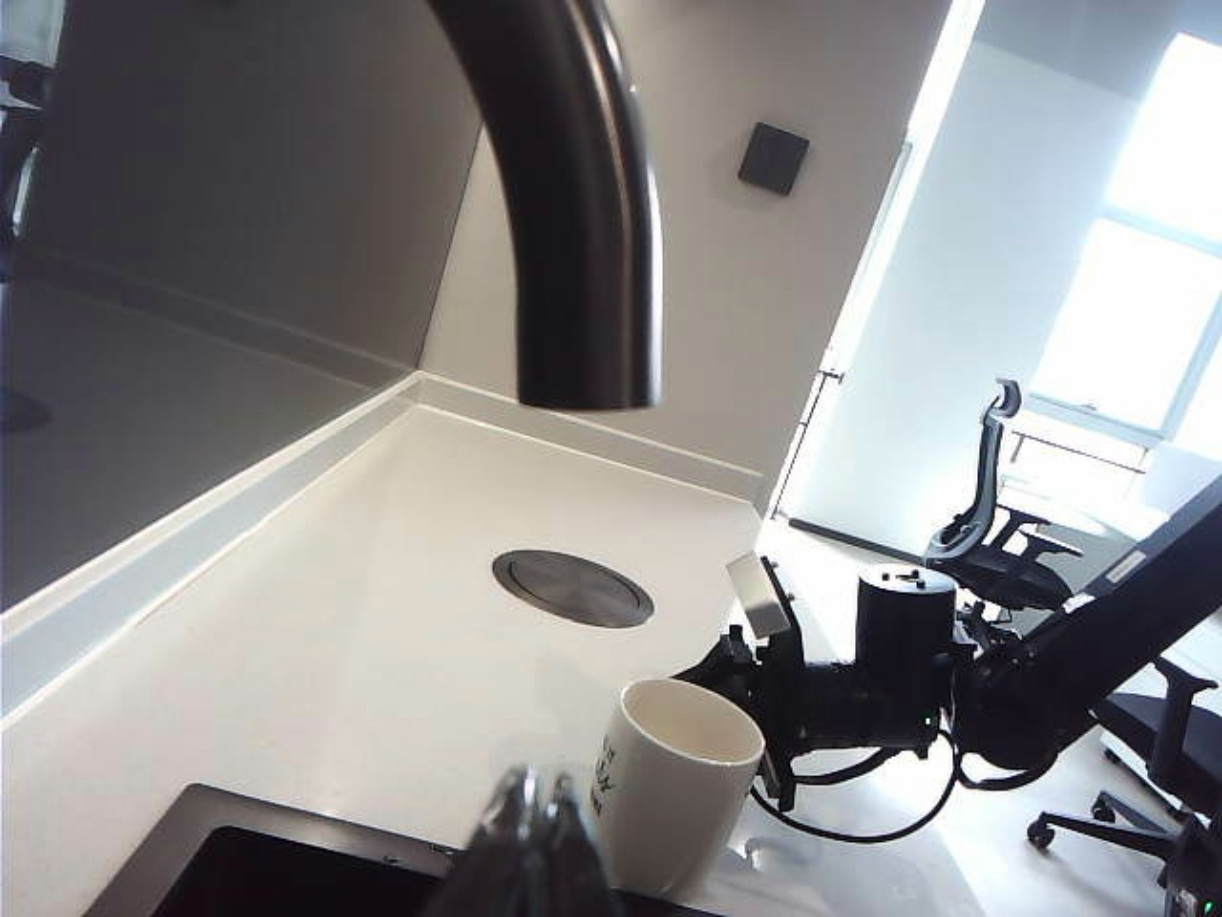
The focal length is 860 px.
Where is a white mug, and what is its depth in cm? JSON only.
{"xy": [701, 736], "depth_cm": 51.3}
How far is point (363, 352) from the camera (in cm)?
101.7
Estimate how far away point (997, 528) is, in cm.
361.0
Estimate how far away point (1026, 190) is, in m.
4.177
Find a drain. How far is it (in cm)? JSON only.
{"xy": [569, 587], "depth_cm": 86.5}
